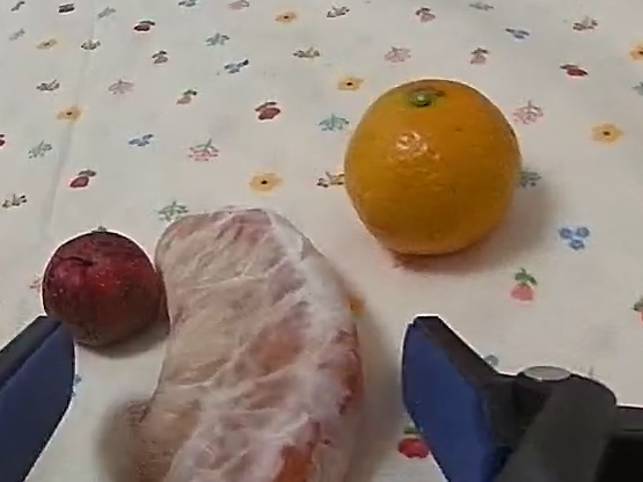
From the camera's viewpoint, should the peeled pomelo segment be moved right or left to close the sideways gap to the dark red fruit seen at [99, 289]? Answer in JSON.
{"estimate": "left"}
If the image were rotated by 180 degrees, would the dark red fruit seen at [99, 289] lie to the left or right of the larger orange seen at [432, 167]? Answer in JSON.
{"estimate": "right"}
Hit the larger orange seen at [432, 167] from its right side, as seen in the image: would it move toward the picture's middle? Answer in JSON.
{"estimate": "yes"}
